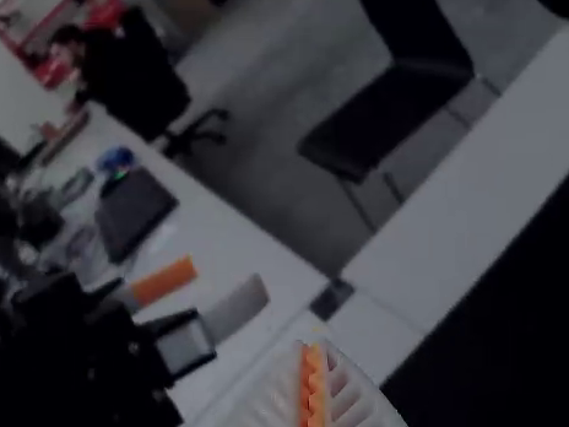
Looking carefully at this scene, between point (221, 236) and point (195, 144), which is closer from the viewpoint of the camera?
point (221, 236)

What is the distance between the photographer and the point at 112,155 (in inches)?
72.17

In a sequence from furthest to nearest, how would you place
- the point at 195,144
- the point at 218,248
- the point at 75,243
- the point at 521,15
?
the point at 195,144
the point at 521,15
the point at 75,243
the point at 218,248

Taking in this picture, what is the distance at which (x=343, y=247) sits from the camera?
235.9 cm

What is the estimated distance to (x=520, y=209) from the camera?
1.999 ft

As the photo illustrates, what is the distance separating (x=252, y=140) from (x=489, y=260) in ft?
10.396

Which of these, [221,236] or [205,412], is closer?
[205,412]

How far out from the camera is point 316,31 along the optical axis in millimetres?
4394

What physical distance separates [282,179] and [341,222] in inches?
26.29

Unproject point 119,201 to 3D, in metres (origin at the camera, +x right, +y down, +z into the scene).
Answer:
(-0.388, -0.030, 1.561)

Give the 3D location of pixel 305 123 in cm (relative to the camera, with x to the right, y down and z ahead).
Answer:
(10.6, -45.1, 338.0)

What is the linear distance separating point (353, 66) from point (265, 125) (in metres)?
0.600

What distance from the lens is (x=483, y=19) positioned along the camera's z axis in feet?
9.150

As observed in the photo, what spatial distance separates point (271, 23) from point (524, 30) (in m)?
3.168

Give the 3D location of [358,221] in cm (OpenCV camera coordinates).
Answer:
(26.3, 2.8, 241.3)

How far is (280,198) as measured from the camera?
2972mm

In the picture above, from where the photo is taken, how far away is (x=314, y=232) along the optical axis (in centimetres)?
256.2

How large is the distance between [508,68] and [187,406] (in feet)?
6.570

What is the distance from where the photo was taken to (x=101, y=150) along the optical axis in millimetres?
2329

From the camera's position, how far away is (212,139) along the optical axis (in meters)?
4.103

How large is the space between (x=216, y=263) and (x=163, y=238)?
0.262 m

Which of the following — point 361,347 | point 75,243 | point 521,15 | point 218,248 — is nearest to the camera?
point 361,347

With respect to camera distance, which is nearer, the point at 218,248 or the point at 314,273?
the point at 314,273
